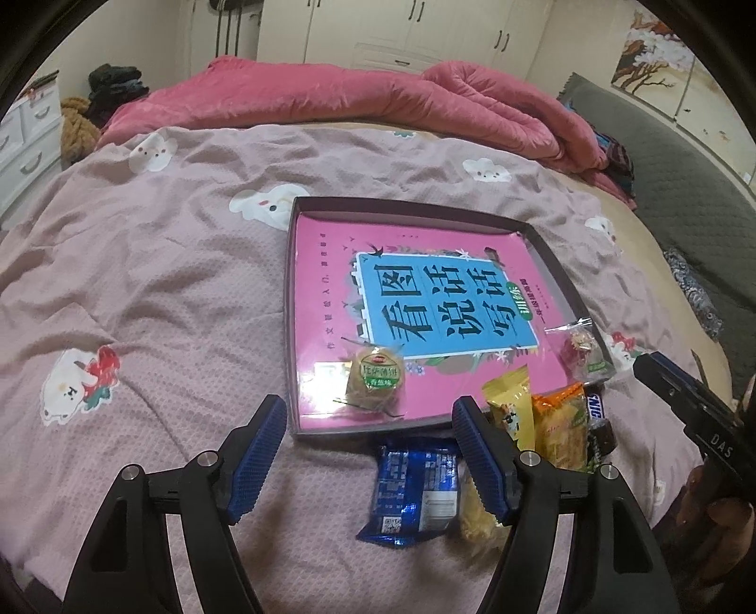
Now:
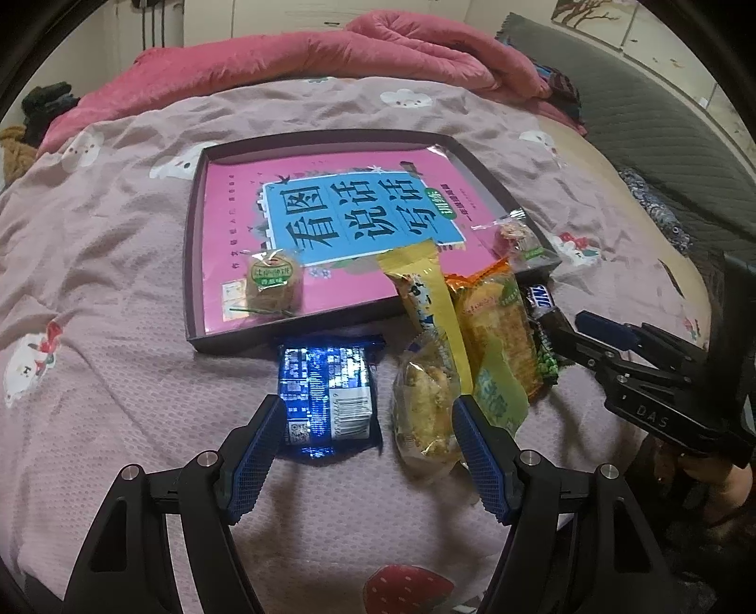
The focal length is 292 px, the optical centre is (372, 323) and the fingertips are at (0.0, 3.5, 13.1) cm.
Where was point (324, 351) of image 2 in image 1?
[423, 456]
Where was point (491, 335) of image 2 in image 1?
[558, 450]
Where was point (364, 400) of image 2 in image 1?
[450, 503]
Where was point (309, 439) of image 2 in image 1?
[398, 531]
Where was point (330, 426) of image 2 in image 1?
[419, 522]
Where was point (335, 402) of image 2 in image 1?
[426, 502]
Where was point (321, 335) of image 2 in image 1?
[416, 436]
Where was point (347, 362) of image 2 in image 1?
[441, 467]
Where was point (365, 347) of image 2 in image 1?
[456, 454]
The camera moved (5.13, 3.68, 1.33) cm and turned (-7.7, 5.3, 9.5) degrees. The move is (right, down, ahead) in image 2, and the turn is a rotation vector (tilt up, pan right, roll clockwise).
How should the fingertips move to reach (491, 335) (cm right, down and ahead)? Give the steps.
In image 1: (558, 450)
Lens distortion: too large to triangulate
Depth: about 15.6 cm
Right of the camera: about 6.7 cm
Down from the camera: about 0.7 cm
From the fingertips = (right, down, depth) - fingertips = (6.7, 0.7, 15.6) - (0.0, 3.5, 13.1) = (6.7, -2.8, 2.5) cm
Is that point where the fingertips would close? no
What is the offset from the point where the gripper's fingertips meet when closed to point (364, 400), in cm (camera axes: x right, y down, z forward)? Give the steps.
In image 1: (450, 503)
Lens distortion: too large to triangulate
Depth: about 14.6 cm
Right of the camera = (x - centre x) * depth / focal length = (364 - 372) * 14.6 / 292 = -0.4 cm
Down from the camera = (y - centre y) * depth / focal length = (400 - 323) * 14.6 / 292 = 3.9 cm
From the fingertips = (right, down, depth) - fingertips = (-0.4, 3.9, 14.6) - (0.0, 3.5, 13.1) = (-0.4, 0.4, 1.5) cm
Is that point where the fingertips would close? maybe
